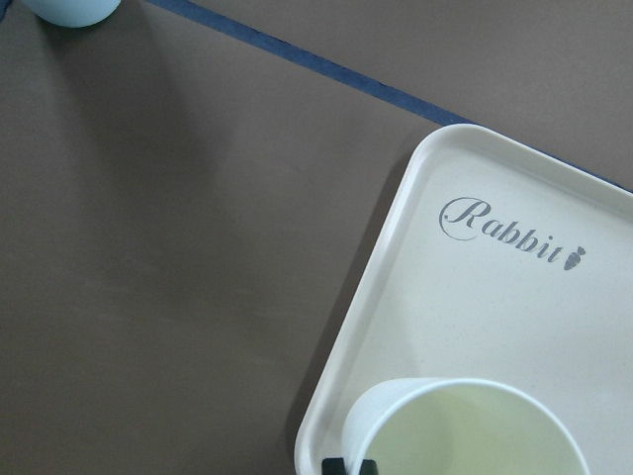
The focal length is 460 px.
[request] Depth estimate for the point at (108, 301), please. Give it in centimetres.
[reply] 23.9 cm
[request] How far off is the point at (483, 145) from whoever took this picture, in centimetres?
[reply] 26.4 cm
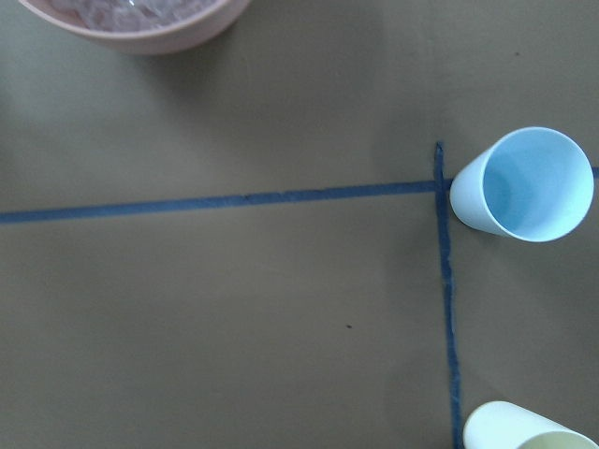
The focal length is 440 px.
[request] Depth estimate for the point at (419, 21), please. Give it in centimetres.
[reply] 37.1 cm
[request] How far off is the point at (526, 201) from whoever took this picture, in centimetres?
[reply] 34.3 cm
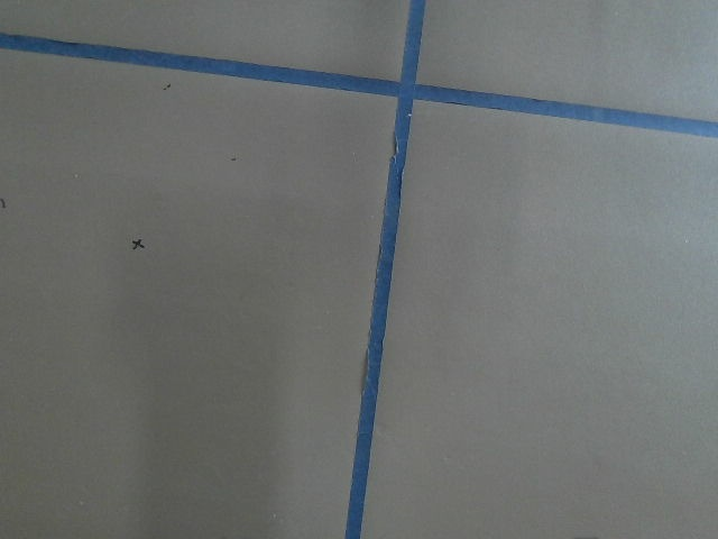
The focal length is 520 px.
[request] Depth estimate for the point at (397, 118), please. Give it in centimetres.
[reply] 35.0 cm
[request] How far off is the point at (239, 474) from whoever took this picture, in centimetres?
[reply] 34.9 cm
